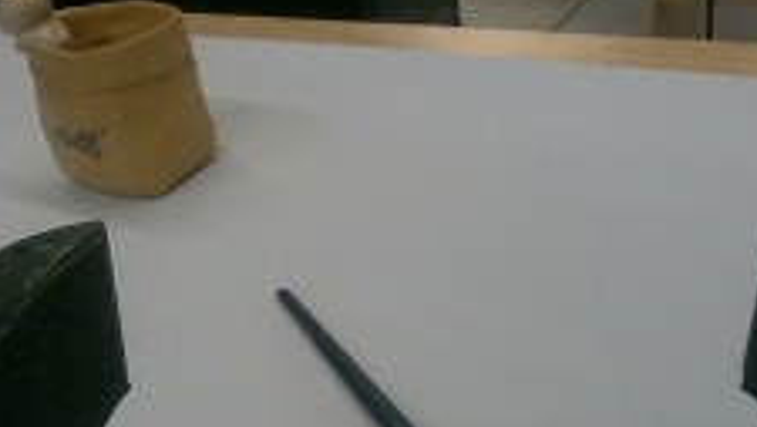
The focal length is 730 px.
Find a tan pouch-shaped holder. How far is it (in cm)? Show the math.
Position in the image: (129, 126)
Edge pixels: (43, 117), (197, 82)
Span in the image = sqrt((197 - 43)^2 + (117 - 82)^2) = 158 px
Physical span ≈ 7.5 cm
Depth = focal length * physical span / span in the image = 730 * 7.5 / 158 = 34.7 cm
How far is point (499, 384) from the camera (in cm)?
23.4
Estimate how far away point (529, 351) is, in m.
0.244
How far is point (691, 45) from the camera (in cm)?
48.5
